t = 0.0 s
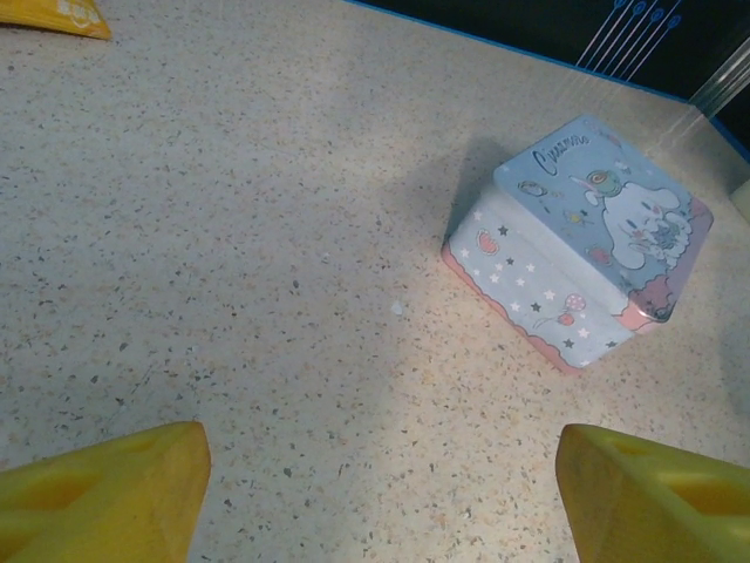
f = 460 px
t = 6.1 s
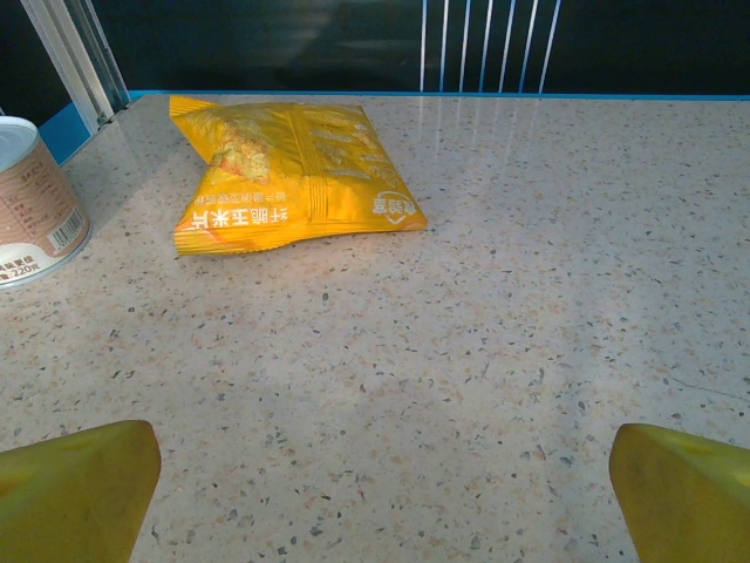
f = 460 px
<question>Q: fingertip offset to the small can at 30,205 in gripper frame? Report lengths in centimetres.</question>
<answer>To get to the small can at 30,205: 18.3 cm to the left, 0.1 cm up and 15.5 cm forward.</answer>
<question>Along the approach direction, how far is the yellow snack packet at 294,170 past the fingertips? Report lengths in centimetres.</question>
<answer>Close to 17.0 cm.</answer>
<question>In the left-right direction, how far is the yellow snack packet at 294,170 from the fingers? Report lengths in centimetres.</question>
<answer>4.6 cm to the left, more or less.</answer>
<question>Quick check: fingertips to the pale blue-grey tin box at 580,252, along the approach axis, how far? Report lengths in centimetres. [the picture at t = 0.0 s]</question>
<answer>It's 16.8 cm.</answer>
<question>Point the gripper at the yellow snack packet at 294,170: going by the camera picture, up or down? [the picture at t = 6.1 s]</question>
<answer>Move up in the image.</answer>
